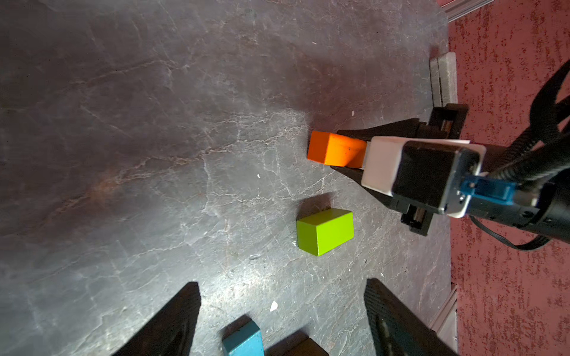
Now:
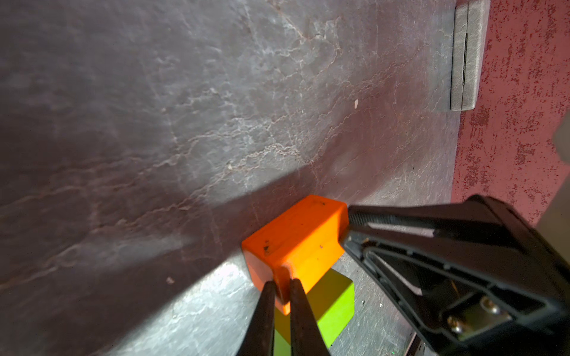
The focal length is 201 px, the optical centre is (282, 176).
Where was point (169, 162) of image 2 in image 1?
[263, 120]
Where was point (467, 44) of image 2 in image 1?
[441, 84]
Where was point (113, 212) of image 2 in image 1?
[244, 136]
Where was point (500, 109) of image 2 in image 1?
[482, 135]
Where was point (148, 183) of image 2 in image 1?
[256, 127]
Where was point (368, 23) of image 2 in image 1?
[359, 69]
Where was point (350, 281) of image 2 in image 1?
[350, 211]
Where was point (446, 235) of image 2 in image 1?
moved
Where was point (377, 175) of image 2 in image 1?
hidden
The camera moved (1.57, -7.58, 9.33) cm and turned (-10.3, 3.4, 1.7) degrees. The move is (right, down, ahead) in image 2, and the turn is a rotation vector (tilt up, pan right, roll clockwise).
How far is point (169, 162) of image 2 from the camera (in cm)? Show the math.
Same point in image 1: (263, 120)
Lens distortion: small
Corrected for the turn = (263, 120) rotated by (10.3, -3.4, -1.7) degrees = (247, 79)
Parallax in y = 79 - 162 = -83 px
Pixels from centre = 79 - 176 = -97 px
Depth = (focal length * move down - pixels from centre * move ahead) / parallax = (201 * (-7.58) - (-97) * 9.33) / (-83) = (-1523.58 - (-905.01)) / (-83) = -618.57 / (-83) = 7.5 cm
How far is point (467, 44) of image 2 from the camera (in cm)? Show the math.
Same point in image 1: (441, 84)
Lens distortion: small, but non-square pixels can throw off triangulation
Depth ~ 33.0 cm
